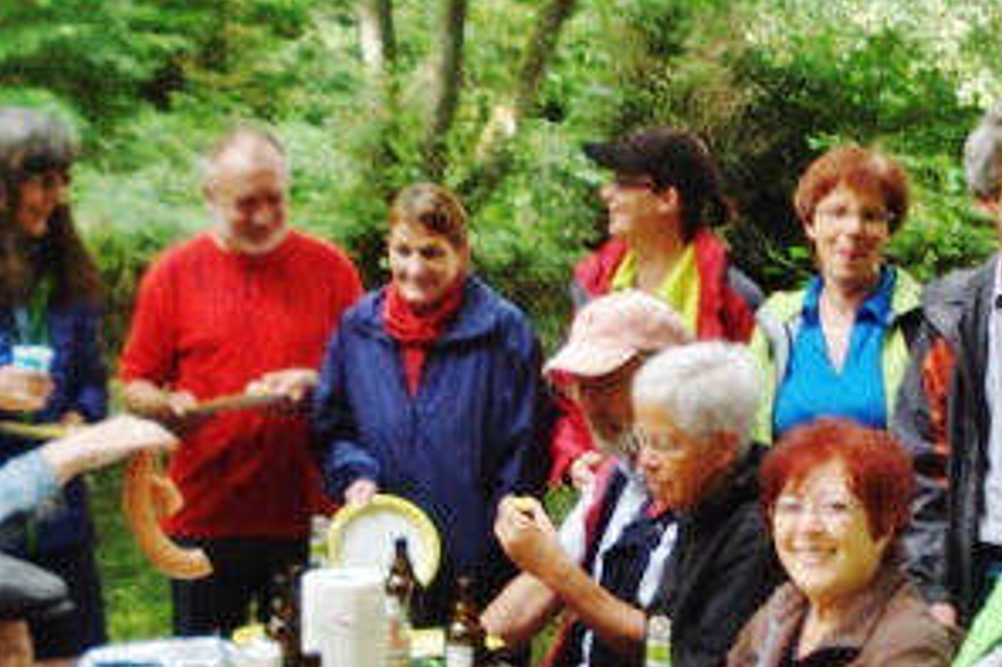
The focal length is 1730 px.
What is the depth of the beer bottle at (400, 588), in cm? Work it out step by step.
Edge pixels: (406, 538), (406, 626)
Real size: about 22.6 cm
Size in pixels = 626 - 538 = 88 px
Depth = focal length * real size / size in pixels = 1730 * 22.6 / 88 = 444.3 cm
